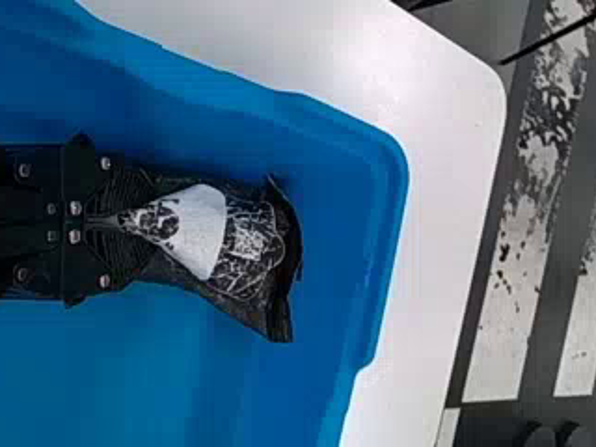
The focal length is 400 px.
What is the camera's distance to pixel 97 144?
209 millimetres

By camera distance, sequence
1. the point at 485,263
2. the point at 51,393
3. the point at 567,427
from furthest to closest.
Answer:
the point at 567,427 > the point at 485,263 > the point at 51,393

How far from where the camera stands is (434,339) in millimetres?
348

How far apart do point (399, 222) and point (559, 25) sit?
2028 millimetres

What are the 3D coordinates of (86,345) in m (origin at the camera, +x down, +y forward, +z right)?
(0.064, 0.206, -0.111)

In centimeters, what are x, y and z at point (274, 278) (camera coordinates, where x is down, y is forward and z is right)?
(2.8, 20.5, -1.2)

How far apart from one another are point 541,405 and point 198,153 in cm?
235.1

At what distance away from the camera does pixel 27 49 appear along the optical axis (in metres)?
0.134

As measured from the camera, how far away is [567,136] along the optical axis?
1.848 m

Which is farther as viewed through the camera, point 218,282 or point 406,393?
point 406,393

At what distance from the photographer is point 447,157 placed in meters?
0.334

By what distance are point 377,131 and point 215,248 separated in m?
0.095

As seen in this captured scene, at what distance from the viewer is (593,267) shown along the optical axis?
2.112 meters

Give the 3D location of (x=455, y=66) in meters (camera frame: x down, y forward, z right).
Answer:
(-0.127, 0.329, 0.127)

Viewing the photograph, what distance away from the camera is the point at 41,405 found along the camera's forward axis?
0.197m

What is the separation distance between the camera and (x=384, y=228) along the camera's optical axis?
0.207m

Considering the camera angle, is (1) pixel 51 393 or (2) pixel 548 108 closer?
(1) pixel 51 393

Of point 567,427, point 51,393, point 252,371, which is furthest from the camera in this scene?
point 567,427

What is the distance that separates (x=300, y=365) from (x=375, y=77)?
200 millimetres

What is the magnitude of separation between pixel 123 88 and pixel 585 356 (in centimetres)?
268.3

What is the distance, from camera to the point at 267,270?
20.0cm

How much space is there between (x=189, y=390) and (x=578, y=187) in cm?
221.7

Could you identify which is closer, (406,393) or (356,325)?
(356,325)
